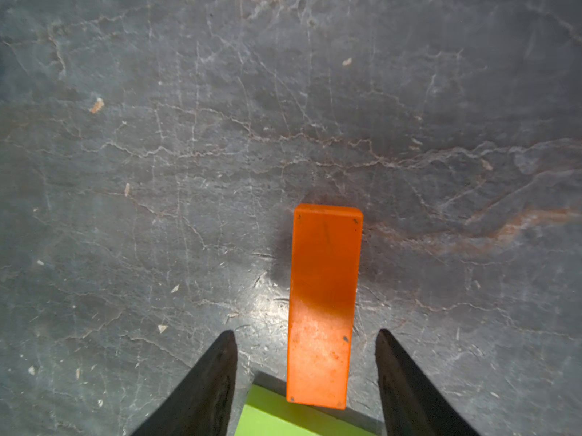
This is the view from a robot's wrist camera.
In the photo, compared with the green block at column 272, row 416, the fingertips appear higher.
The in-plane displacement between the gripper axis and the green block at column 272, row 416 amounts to 1 inch left and 2 inches down.
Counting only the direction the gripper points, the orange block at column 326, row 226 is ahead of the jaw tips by 1 inch.
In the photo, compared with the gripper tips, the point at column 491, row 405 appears lower.
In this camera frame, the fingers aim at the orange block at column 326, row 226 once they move up.
